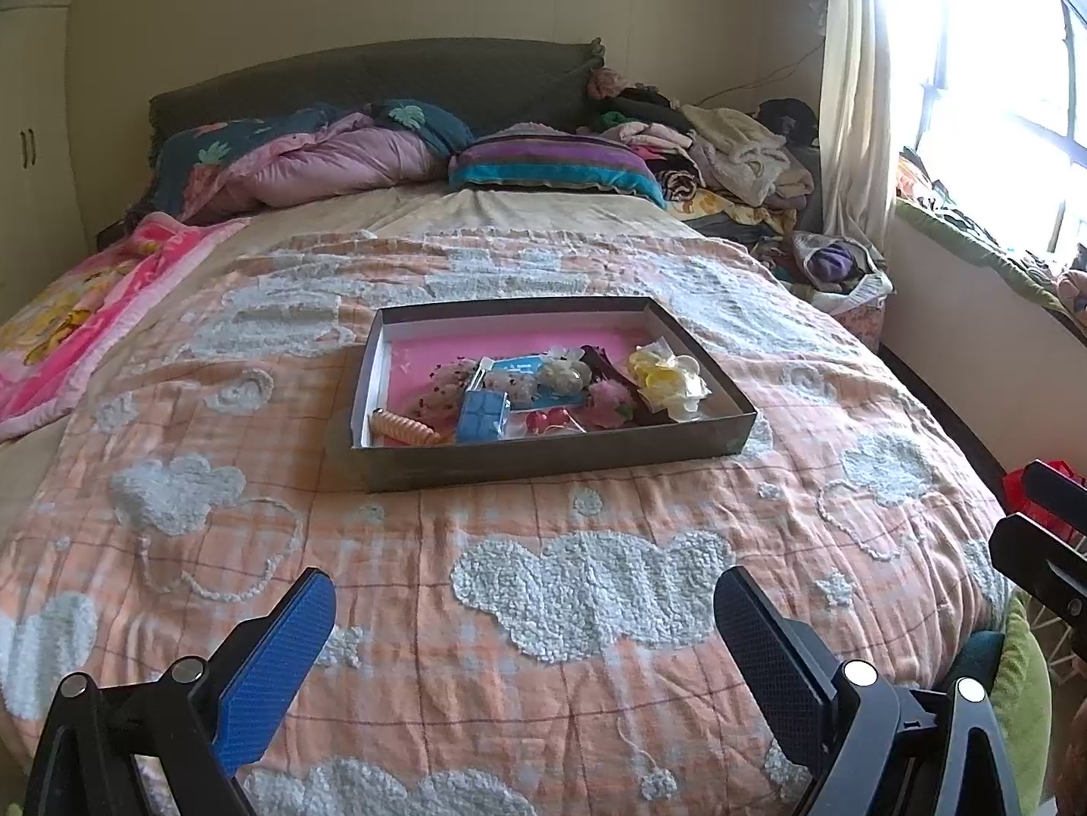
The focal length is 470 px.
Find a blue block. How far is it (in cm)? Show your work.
Pixel: (482, 417)
Endpoints: (460, 415), (505, 420)
Span in the image = sqrt((505 - 460)**2 + (420 - 415)**2) = 45 px
Physical span ~ 3.1 cm
Depth = focal length * physical span / span in the image = 470 * 3.1 / 45 = 32.4 cm
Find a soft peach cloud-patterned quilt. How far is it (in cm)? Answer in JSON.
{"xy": [524, 717], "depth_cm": 20.7}
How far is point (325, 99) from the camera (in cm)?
149.0
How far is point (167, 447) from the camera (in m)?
0.332
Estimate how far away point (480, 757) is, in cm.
19.2
